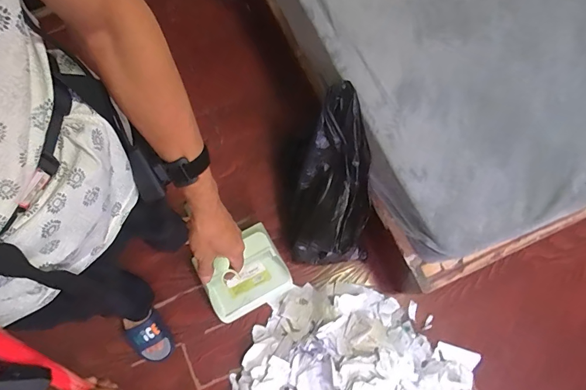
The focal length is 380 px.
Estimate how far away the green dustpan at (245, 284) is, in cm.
126.4
